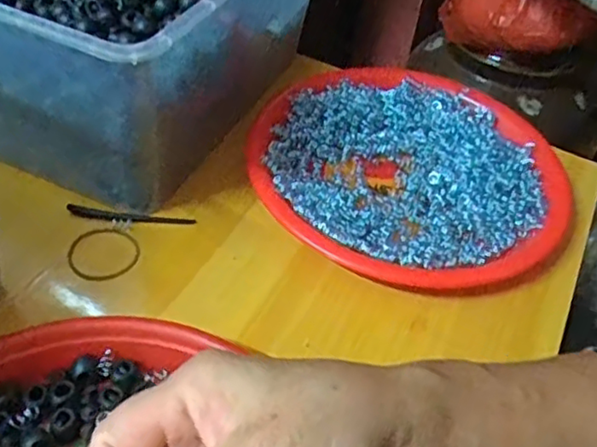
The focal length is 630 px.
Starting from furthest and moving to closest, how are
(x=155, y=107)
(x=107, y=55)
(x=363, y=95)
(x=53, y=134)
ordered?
1. (x=363, y=95)
2. (x=53, y=134)
3. (x=155, y=107)
4. (x=107, y=55)

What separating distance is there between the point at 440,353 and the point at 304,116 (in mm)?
202

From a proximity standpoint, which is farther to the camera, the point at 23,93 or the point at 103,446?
the point at 23,93

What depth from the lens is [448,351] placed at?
1.300ft

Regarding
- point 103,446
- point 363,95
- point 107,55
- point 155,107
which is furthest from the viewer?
point 363,95

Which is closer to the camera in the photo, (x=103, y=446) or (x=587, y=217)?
(x=103, y=446)

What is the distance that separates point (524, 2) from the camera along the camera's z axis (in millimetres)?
862

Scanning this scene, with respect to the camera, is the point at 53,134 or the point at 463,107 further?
the point at 463,107

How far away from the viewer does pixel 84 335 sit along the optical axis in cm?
33.4

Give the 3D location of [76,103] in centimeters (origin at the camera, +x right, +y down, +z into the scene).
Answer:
(-12.6, -6.8, 35.8)

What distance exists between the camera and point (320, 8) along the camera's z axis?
1165 millimetres

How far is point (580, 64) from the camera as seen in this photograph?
1.00 metres

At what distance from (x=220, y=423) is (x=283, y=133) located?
0.29 meters

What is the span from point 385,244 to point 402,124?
0.413ft

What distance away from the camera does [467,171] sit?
1.512 ft

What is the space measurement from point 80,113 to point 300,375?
0.741 ft

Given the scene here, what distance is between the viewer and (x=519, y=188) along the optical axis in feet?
1.50

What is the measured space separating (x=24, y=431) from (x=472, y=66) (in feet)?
2.74

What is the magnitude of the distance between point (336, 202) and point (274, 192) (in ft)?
0.14

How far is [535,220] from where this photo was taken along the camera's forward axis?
17.12 inches

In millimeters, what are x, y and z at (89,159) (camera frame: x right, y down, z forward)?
(-133, -40, 403)

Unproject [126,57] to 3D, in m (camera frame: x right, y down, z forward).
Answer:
(-0.084, -0.081, 0.310)

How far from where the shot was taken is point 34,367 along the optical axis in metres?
0.33
